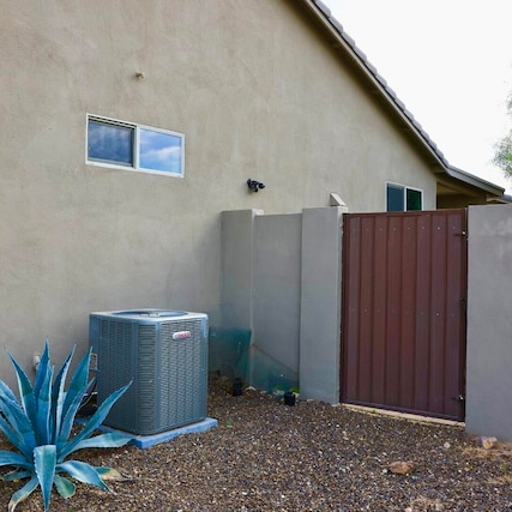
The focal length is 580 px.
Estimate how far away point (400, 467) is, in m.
4.395
